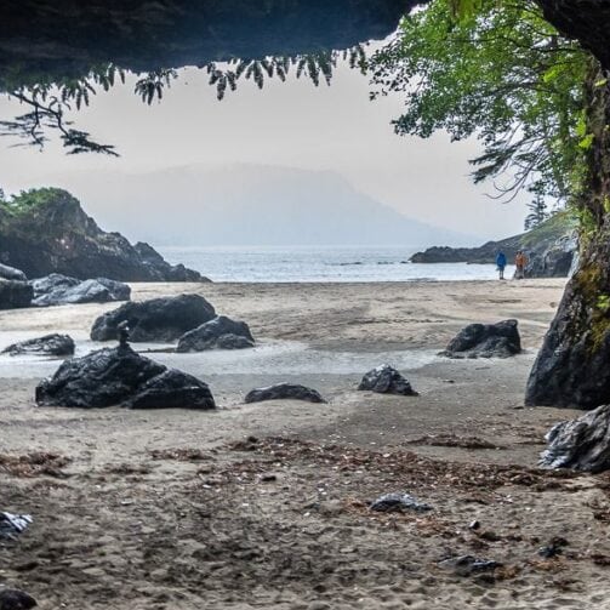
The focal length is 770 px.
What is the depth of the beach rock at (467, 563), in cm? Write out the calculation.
Edges: (440, 565), (501, 565)
Actual size: about 38.0 cm
Size in pixels = 501 - 440 = 61 px
Distance from the camera = focal length * actual size / size in pixels = 770 * 38.0 / 61 = 479.7 cm
